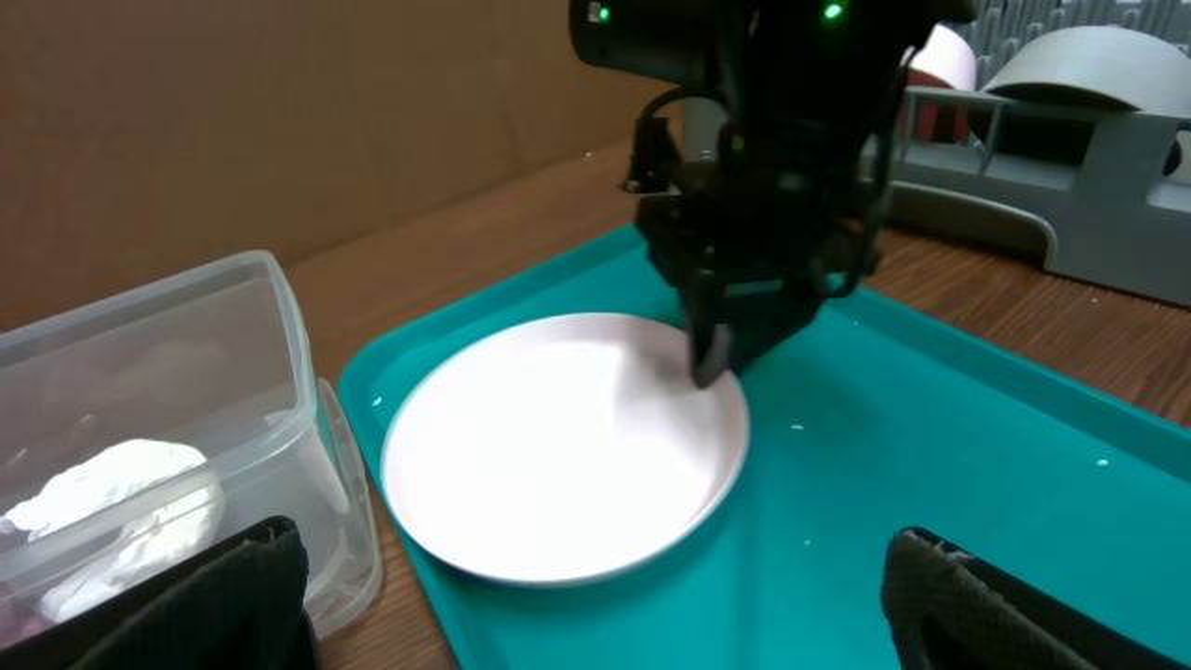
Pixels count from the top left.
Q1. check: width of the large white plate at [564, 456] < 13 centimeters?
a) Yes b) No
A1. b

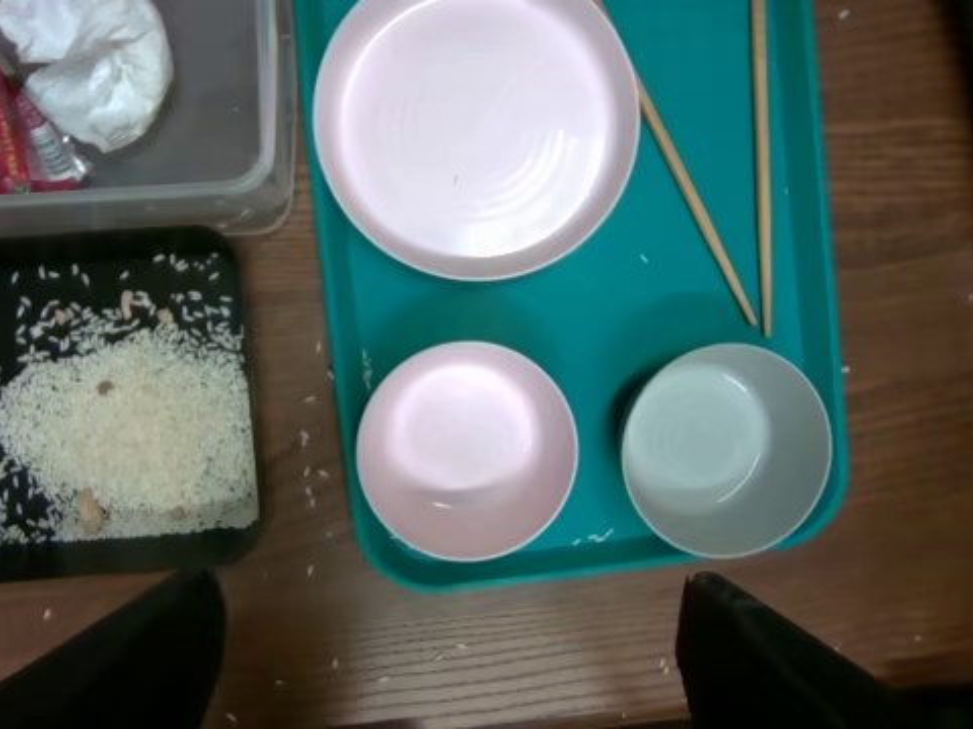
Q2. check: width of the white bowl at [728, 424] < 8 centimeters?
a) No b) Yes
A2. a

